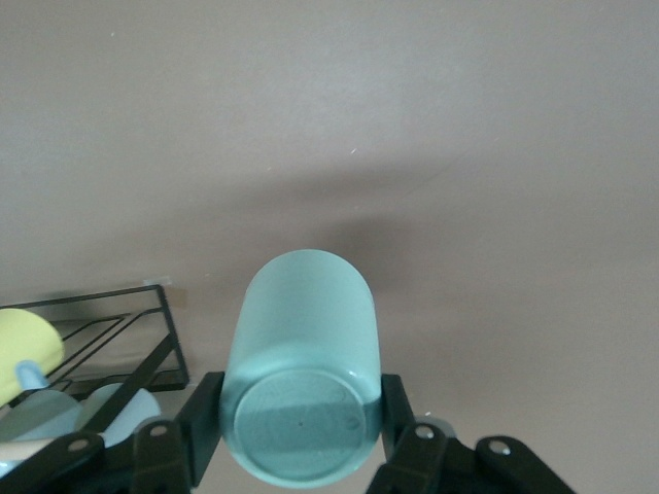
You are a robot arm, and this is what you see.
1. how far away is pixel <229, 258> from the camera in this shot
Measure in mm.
435mm
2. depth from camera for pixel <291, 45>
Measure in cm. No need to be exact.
37cm
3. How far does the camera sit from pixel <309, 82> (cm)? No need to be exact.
38cm
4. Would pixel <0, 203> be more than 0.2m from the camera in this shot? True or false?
True
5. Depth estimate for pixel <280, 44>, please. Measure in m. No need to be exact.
0.37m
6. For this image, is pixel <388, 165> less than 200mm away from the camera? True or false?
False
